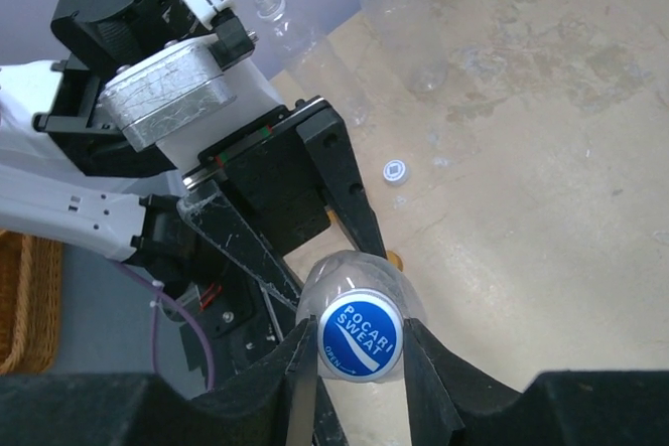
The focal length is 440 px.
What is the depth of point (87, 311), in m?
0.685
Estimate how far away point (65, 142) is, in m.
0.277
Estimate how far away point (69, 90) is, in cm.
28.6
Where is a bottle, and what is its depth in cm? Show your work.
Pixel: (314, 66)
Endpoints: (289, 73), (330, 44)
Apparent size = √((330 − 289)² + (73 − 44)²) = 50 px
True size ≈ 5.9 cm
Distance from the camera = focal length × true size ÷ apparent size = 440 × 5.9 ÷ 50 = 51.9 cm
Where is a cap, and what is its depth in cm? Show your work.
Pixel: (359, 341)
Endpoints: (360, 288), (360, 382)
Apparent size = 382 − 288 = 94 px
True size ≈ 3.0 cm
Distance from the camera = focal length × true size ÷ apparent size = 440 × 3.0 ÷ 94 = 14.0 cm
